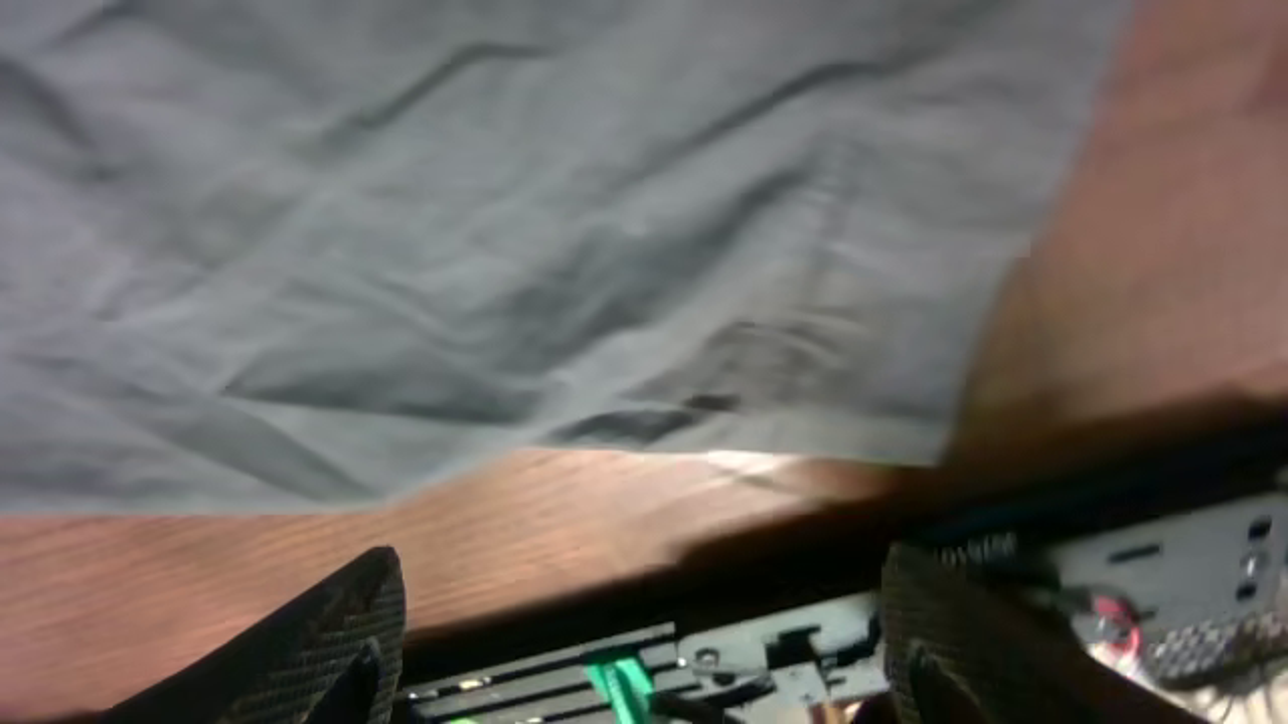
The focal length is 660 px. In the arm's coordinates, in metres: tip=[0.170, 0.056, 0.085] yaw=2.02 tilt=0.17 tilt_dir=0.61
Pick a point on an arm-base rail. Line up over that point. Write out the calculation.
Arm-base rail: at (765, 644)
Where the gripper would land: (630, 283)
Gap right in the image ≈ 0.048 m
Gap up in the image ≈ -0.135 m
Image right, in the arm's axes = (cos(yaw), sin(yaw)) = (cos(2.02), sin(2.02)) = (-0.434, 0.901)
Image up, in the arm's axes = (-sin(yaw), cos(yaw)) = (-0.901, -0.434)
Move = gap right × image right + gap up × image up = 0.048 × (-0.434, 0.901) + (-0.135) × (-0.901, -0.434) = (0.101, 0.102) m
Target = tip + move = (0.170, 0.056) + (0.101, 0.102) = (0.271, 0.158) m
Length of the move = √(0.101² + 0.102²) = 0.144 m
Lined up already (within 0.02 m)? 0.144 ≥ 0.02, so no
